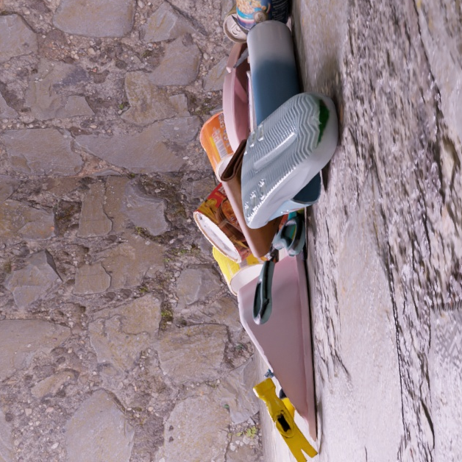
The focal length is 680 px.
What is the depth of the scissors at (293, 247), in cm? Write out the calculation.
Edges: (304, 212), (253, 315)
Actual size parallel to the image plane ≈ 15.6 cm
Apparent size = √((304 − 253)² + (315 − 212)²) = 115 px
Depth = focal length × actual size ÷ apparent size = 680 × 15.6 ÷ 115 = 92.2 cm
